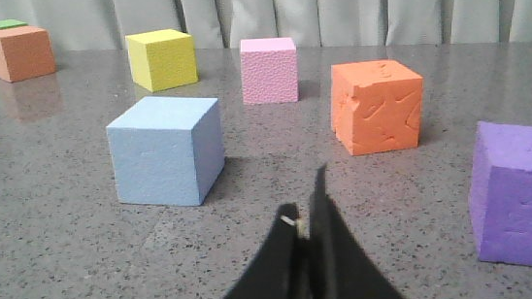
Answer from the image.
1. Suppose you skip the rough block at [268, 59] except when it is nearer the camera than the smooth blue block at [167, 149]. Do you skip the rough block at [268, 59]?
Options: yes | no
yes
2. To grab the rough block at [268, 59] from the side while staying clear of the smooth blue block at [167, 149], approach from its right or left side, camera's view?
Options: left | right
right
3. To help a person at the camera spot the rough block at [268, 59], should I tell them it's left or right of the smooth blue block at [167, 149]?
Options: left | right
right
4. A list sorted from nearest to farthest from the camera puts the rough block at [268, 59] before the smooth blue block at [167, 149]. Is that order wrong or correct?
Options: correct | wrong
wrong
